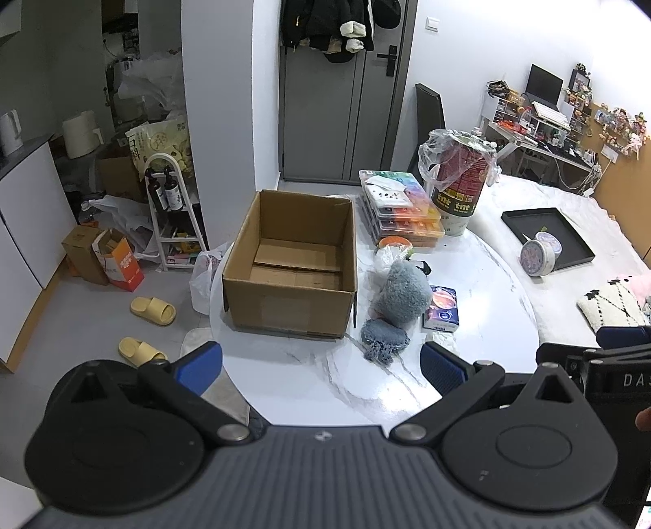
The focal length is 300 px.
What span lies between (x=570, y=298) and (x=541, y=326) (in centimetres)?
26.8

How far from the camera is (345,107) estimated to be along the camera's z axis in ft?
5.77

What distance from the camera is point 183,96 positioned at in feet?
3.28

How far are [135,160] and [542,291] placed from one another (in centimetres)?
163.5

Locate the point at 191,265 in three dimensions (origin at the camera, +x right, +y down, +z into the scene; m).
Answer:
(-0.642, -0.033, 1.395)

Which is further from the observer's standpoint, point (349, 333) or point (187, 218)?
point (187, 218)

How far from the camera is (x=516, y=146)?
143.5 centimetres

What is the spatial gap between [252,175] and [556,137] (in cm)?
218.3

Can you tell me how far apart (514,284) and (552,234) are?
92.2 centimetres

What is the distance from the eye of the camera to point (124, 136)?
1340 millimetres

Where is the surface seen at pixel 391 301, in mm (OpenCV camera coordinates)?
(91, 38, 387)

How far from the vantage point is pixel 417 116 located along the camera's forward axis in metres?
1.72

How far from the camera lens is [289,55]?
149.6 cm

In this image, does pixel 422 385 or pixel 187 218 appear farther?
pixel 187 218

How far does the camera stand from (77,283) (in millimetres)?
1282

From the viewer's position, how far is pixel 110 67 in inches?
65.66

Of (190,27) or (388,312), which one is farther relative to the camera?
(190,27)

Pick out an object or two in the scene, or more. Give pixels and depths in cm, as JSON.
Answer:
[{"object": "grey plush toy", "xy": [402, 293], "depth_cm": 38.2}, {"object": "open cardboard box", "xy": [291, 260], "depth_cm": 49.9}, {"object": "round marble table", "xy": [488, 285], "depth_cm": 50.3}]
